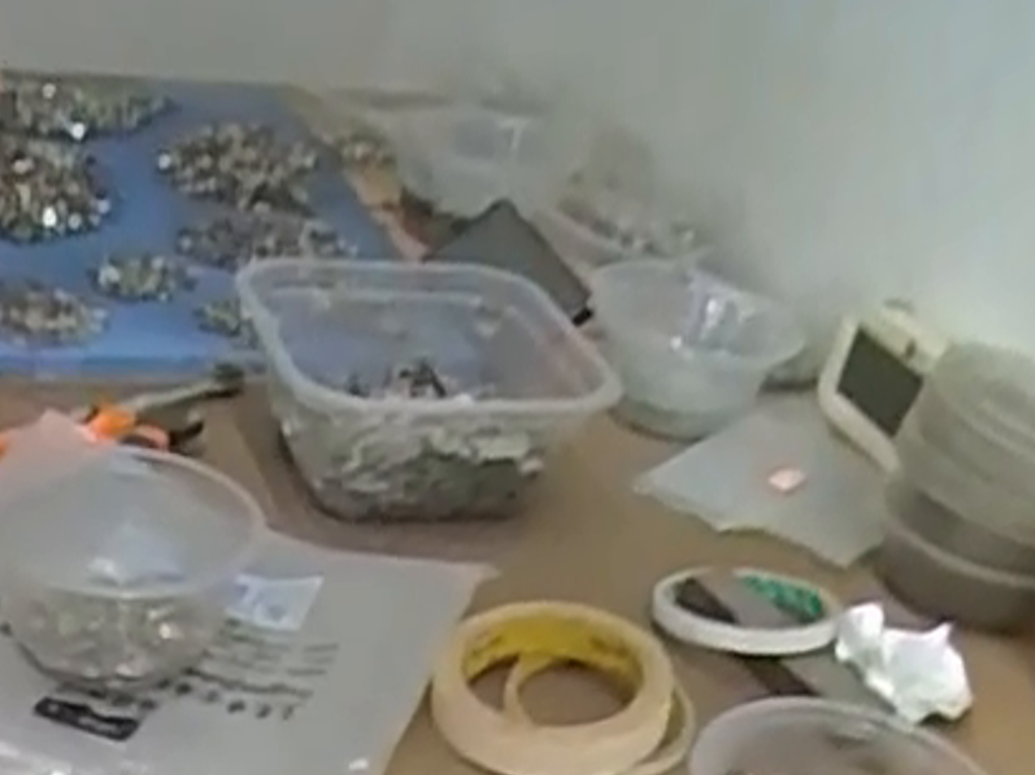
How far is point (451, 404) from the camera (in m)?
0.832
